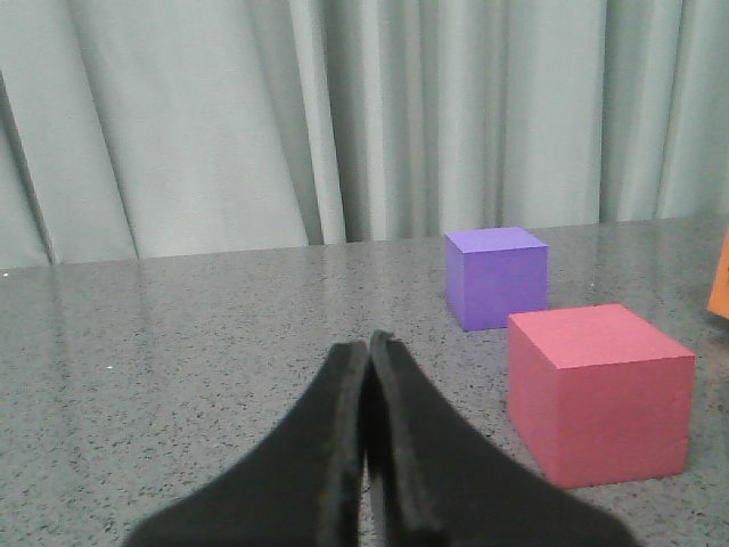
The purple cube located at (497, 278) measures eight centimetres across.
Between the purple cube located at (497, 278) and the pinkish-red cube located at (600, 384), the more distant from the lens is the purple cube.
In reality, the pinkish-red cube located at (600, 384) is eight centimetres wide.
